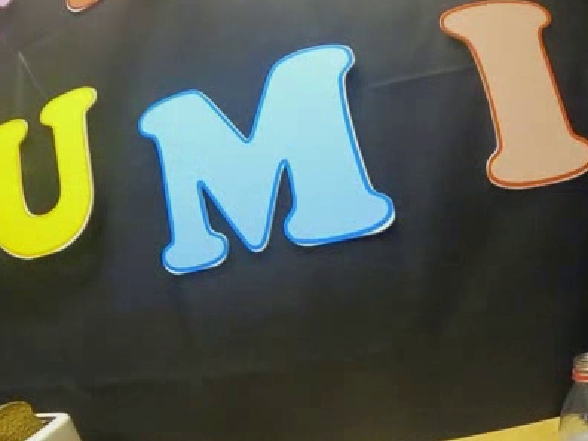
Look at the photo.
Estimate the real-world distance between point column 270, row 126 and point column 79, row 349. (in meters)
~0.536 meters.
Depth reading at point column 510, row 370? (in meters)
~0.583 meters.
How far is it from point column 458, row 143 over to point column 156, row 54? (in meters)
~0.507 meters.
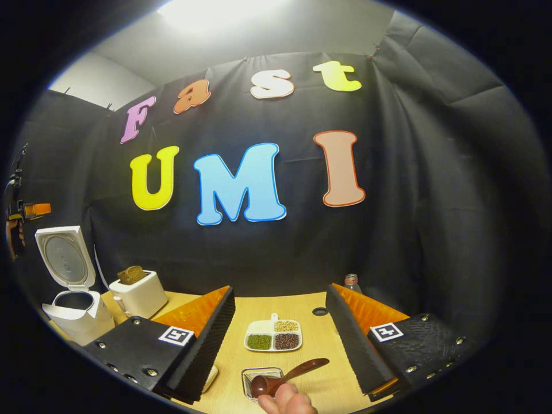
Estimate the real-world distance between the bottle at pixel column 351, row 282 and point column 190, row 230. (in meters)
~0.619 meters.
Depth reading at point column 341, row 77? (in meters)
~0.624 meters.
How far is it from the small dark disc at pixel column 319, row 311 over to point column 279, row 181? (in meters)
~0.526 meters.
